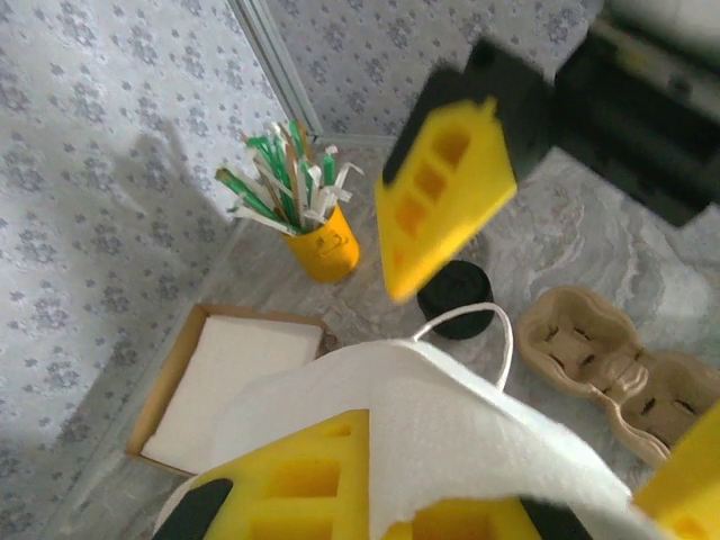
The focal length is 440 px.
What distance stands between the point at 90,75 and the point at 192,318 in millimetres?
335

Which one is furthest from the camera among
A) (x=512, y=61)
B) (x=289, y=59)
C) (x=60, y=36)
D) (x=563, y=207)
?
(x=289, y=59)

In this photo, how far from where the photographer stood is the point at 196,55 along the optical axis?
0.668 meters

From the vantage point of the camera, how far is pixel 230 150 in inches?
30.22

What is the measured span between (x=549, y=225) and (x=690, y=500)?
0.549 m

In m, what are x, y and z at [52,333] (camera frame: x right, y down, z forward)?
(-0.397, 0.080, 0.553)

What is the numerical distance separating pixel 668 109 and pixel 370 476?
0.400ft

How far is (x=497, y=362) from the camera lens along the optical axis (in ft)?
1.728

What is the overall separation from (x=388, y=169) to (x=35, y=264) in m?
0.556

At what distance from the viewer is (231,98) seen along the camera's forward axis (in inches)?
29.36

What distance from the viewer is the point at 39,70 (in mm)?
491

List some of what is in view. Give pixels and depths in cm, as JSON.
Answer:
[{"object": "black round lid", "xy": [456, 295], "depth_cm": 52.2}, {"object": "shallow brown box", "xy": [264, 316], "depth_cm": 60.6}]

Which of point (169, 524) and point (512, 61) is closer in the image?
point (169, 524)

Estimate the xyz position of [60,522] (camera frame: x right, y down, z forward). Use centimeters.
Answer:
(-40.0, 33.0, 57.2)

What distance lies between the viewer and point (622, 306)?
521 mm

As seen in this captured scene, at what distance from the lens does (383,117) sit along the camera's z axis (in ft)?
2.738

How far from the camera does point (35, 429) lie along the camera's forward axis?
0.555m

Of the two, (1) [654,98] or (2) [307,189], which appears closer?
(1) [654,98]
